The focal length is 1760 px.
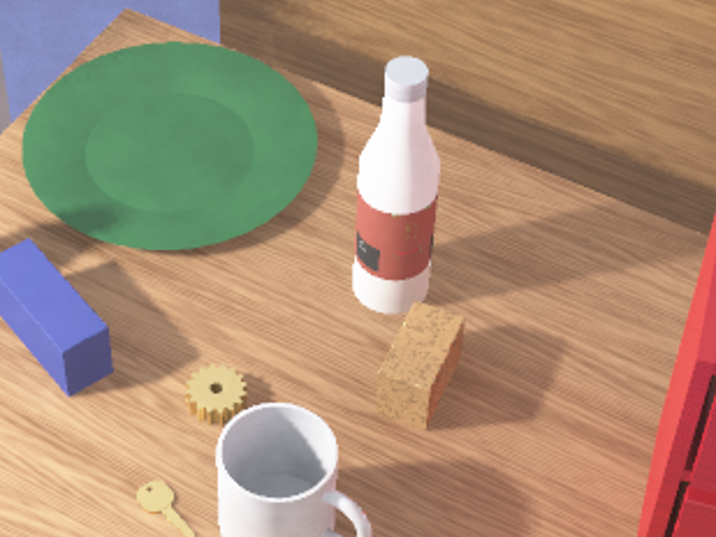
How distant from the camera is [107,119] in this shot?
5.000 feet

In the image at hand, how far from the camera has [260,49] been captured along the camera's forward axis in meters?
1.855

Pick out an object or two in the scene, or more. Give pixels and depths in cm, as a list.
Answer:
- box [420, 364]: 129.9 cm
- key [163, 503]: 126.6 cm
- gear [216, 394]: 131.5 cm

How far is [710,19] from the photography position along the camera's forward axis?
5.072 feet

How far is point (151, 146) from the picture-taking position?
1503mm

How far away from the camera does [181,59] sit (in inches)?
61.62
